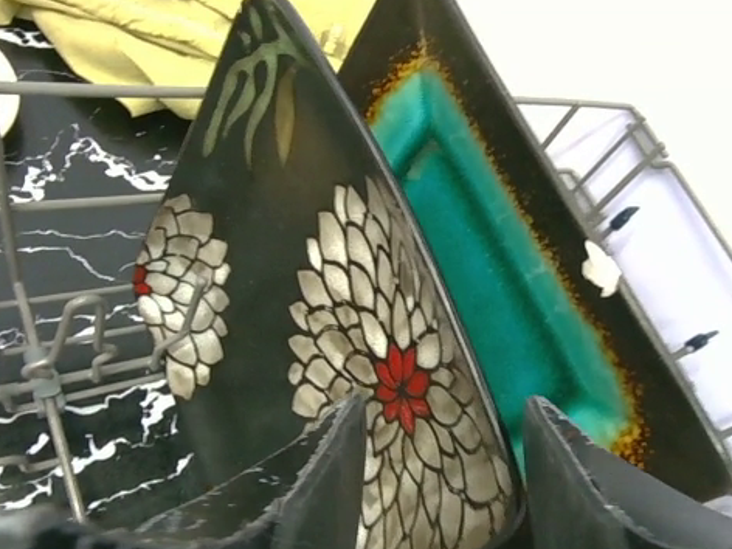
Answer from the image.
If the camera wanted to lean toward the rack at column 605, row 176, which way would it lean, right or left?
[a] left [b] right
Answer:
b
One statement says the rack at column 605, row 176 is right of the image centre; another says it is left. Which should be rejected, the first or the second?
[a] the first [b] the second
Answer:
b
